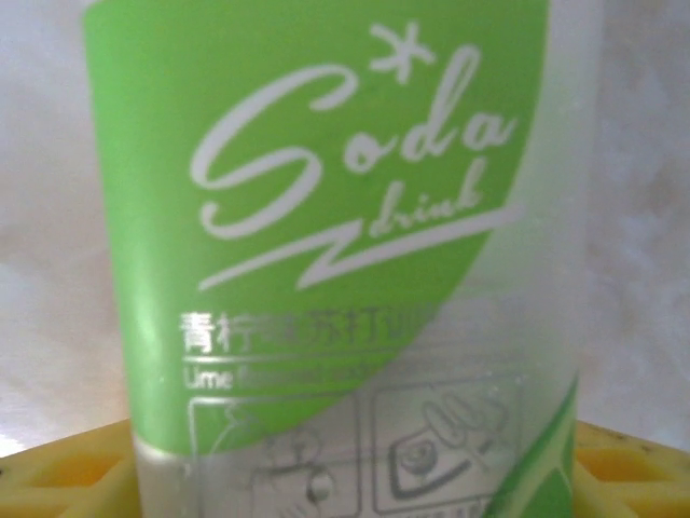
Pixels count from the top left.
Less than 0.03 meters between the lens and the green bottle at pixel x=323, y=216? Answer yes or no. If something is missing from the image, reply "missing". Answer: no
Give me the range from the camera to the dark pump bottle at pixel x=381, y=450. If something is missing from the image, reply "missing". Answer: missing
